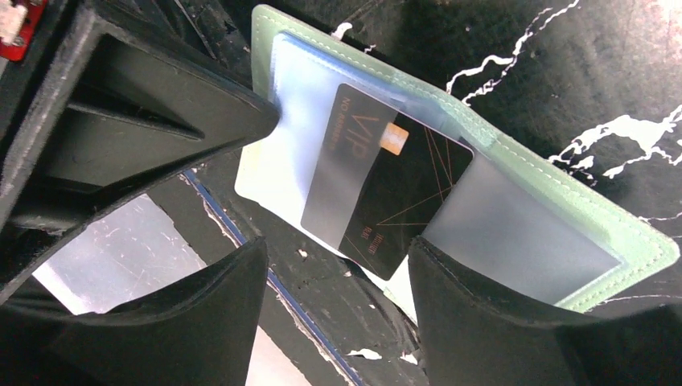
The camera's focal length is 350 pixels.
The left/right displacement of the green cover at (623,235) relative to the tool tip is 98 millimeters right.
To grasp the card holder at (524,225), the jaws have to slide right.
